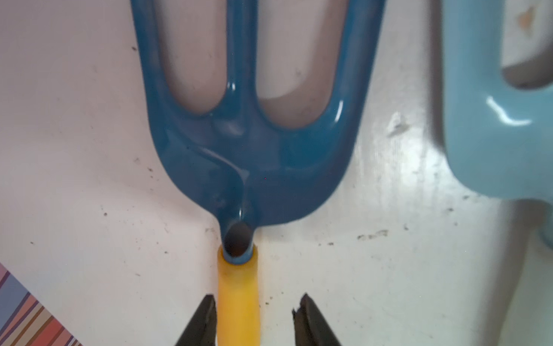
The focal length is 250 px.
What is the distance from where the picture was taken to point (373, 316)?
13.2 centimetres

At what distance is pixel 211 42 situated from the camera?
76mm

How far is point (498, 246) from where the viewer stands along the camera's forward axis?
98mm

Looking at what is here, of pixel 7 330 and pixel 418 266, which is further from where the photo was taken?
pixel 7 330

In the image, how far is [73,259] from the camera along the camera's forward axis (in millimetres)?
157

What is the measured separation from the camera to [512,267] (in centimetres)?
10.1

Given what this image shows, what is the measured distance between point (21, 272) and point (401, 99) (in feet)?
0.89

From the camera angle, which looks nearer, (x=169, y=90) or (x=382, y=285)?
(x=169, y=90)

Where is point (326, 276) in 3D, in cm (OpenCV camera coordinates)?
(2.3, 4.6, 12.3)

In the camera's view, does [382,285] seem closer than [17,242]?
Yes

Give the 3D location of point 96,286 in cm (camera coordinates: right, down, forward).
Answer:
(-12.9, 7.6, 17.0)

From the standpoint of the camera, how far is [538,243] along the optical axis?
3.24 inches

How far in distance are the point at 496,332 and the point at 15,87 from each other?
23.1 cm

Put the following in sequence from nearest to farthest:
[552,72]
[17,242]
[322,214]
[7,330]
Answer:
1. [552,72]
2. [322,214]
3. [17,242]
4. [7,330]

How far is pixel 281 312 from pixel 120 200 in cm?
10.5

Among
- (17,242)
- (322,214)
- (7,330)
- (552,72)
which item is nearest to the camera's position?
(552,72)

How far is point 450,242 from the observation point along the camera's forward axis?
0.10 metres

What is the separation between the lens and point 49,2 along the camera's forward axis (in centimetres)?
7.7

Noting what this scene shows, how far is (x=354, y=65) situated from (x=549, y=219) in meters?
0.07

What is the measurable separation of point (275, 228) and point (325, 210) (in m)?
0.02

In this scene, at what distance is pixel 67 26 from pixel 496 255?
0.562ft

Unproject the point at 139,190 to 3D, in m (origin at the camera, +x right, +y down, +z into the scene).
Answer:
(-0.066, 0.008, 0.115)

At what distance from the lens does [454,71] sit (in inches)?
2.63
